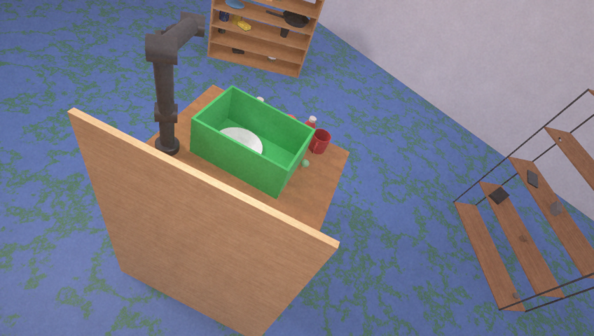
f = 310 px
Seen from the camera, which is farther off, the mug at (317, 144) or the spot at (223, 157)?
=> My answer is the mug at (317, 144).
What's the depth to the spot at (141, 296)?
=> 147 cm or so.
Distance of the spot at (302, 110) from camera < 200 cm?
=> No.
